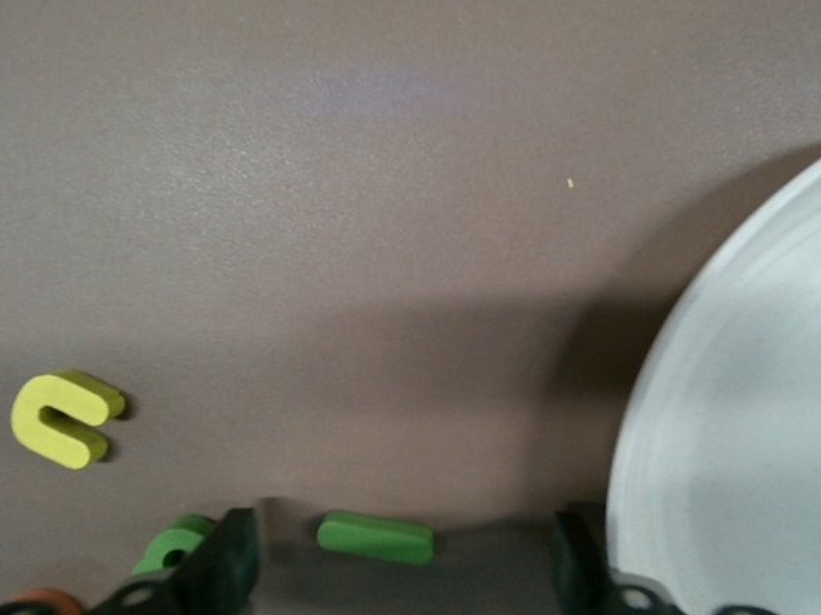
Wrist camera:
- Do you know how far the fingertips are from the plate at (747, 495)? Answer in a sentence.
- The distance from the fingertips to the plate is 96 mm.
